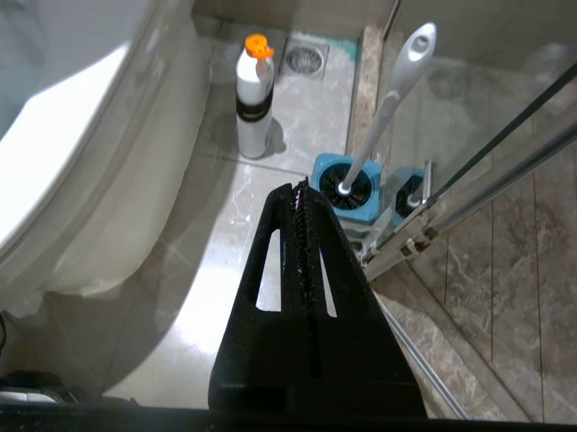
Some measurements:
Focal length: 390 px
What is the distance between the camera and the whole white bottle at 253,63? 52.7 cm
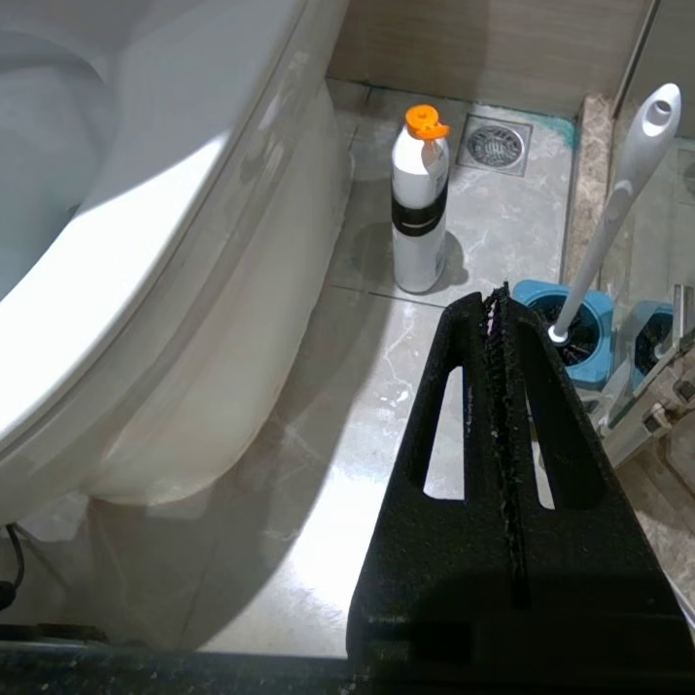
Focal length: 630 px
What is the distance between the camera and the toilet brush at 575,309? 55.2 cm
